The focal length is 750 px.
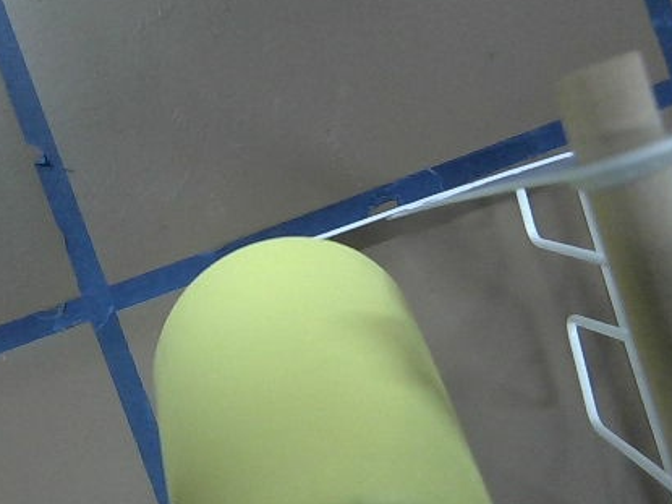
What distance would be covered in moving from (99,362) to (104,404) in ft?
0.053

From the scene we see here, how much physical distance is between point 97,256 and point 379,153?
0.114 meters

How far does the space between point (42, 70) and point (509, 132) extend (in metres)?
0.178

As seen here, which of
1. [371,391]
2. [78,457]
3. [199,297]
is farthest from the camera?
[78,457]

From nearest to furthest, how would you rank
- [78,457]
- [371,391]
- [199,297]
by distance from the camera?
[371,391] → [199,297] → [78,457]

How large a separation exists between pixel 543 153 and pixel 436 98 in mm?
46

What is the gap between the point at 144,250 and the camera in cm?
28.1

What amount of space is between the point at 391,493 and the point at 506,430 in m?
0.179

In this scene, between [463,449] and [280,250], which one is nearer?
[463,449]

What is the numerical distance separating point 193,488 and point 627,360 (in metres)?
0.209

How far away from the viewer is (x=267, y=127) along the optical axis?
0.286 meters

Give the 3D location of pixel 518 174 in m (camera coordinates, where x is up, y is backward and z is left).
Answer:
(0.029, -0.293, -0.069)

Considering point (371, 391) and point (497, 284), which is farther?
point (497, 284)

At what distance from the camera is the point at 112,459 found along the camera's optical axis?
0.279m

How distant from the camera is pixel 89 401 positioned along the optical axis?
0.278m

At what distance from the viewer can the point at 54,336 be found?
0.909 feet

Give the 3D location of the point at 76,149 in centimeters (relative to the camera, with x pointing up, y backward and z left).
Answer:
(3.9, -27.8, 9.7)

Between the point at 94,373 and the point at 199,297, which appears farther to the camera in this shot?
the point at 94,373

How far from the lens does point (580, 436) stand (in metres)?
0.297

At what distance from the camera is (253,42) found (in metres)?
0.286

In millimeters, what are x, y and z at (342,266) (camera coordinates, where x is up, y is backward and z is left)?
(-3, -179, -1)

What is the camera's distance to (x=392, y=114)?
29.1cm

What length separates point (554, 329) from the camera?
11.64 inches
